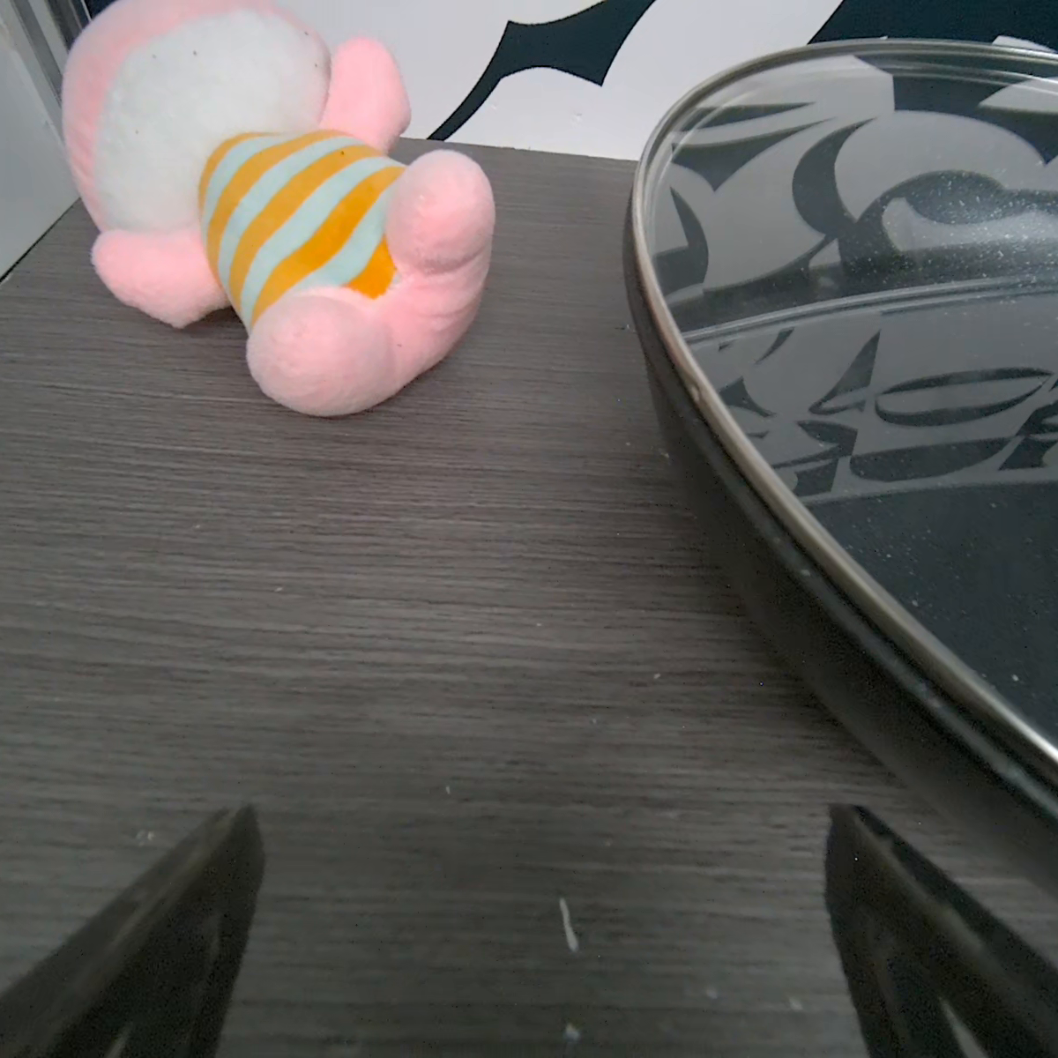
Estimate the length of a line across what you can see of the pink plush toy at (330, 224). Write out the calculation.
Real size ~ 15.7 cm
Opposite edges: (68, 56), (473, 316)
Size in the image = sqrt((473 - 68)**2 + (316 - 56)**2) = 481 px
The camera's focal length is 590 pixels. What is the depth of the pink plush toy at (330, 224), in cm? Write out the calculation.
Distance = focal length * real size / size in the image = 590 * 15.7 / 481 = 19.3 cm
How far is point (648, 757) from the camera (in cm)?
15.8
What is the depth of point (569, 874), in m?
0.141
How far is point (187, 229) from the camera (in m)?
0.211
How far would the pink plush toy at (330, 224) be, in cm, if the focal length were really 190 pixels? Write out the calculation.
Distance = focal length * real size / size in the image = 190 * 15.7 / 481 = 6.2 cm
